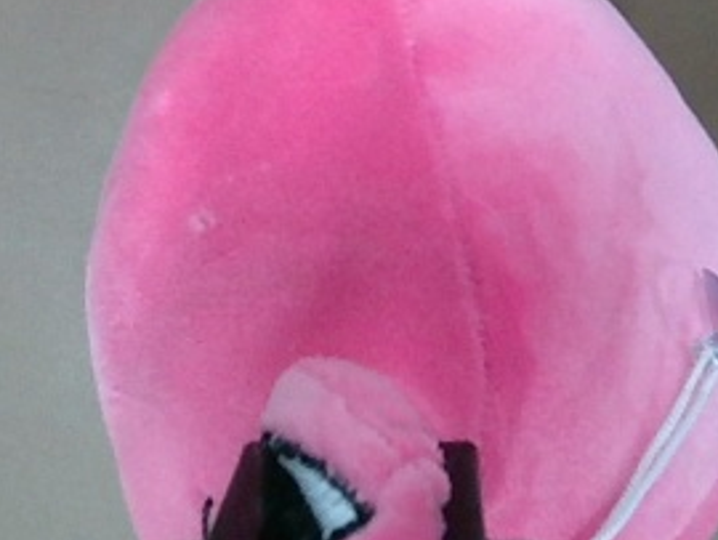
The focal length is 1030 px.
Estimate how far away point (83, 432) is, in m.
0.704
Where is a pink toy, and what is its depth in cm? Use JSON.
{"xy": [416, 203], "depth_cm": 17.5}
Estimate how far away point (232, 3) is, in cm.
19.3
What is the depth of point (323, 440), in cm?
13.8
